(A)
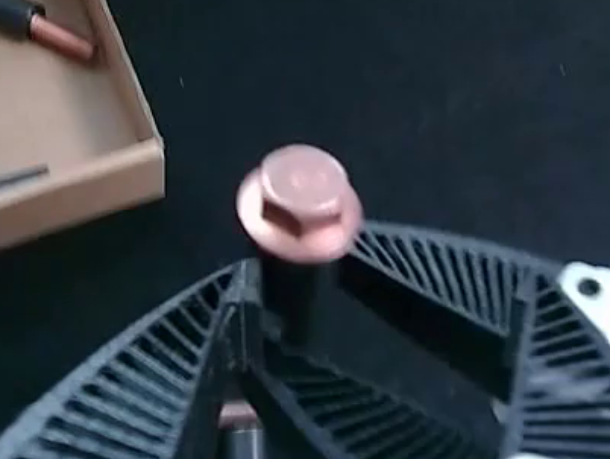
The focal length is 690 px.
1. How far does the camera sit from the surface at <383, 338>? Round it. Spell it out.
twenty-nine centimetres
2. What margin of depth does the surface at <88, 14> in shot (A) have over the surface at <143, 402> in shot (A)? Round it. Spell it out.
twenty-three centimetres
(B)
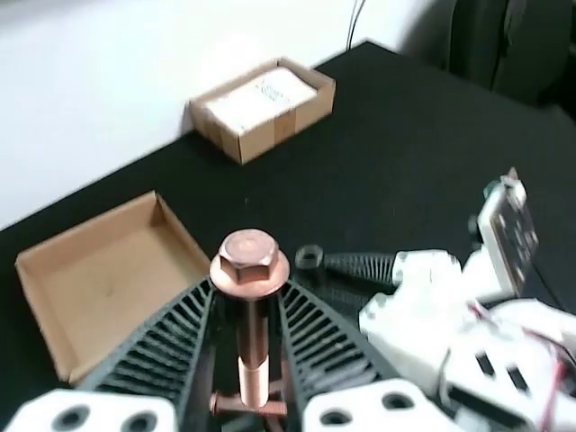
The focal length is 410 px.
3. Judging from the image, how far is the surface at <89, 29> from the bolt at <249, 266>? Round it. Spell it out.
forty-seven centimetres
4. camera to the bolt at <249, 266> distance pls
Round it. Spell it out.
eleven centimetres
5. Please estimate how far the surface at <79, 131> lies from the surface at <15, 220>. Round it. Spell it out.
fourteen centimetres
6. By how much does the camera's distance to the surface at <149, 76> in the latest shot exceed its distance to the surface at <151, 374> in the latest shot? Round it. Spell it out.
forty-six centimetres
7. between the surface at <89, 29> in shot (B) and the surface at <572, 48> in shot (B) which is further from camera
the surface at <572, 48> in shot (B)
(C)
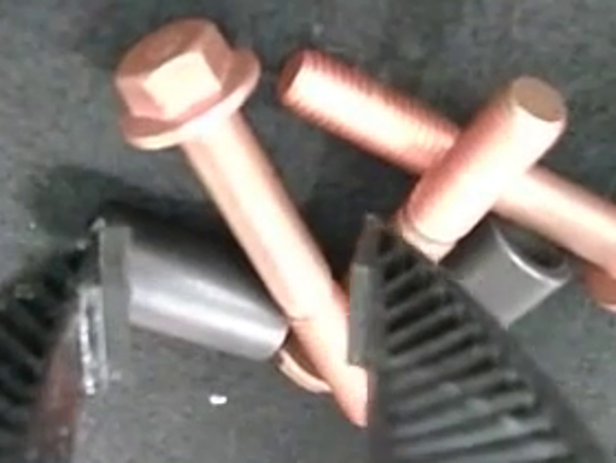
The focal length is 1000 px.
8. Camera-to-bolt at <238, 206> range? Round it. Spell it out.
fourteen centimetres
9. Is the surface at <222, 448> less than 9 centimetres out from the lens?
no
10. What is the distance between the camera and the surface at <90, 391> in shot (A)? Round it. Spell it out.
nine centimetres
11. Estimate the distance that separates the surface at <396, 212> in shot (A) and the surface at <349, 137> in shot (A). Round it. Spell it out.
four centimetres
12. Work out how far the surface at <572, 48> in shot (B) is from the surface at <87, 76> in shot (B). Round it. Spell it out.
one hundred nine centimetres
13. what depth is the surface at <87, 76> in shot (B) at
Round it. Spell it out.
forty-nine centimetres
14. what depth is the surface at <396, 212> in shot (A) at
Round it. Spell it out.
thirty-two centimetres
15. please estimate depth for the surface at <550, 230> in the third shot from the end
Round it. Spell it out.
thirty-three centimetres
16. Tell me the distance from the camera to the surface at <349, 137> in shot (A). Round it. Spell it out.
thirty-three centimetres
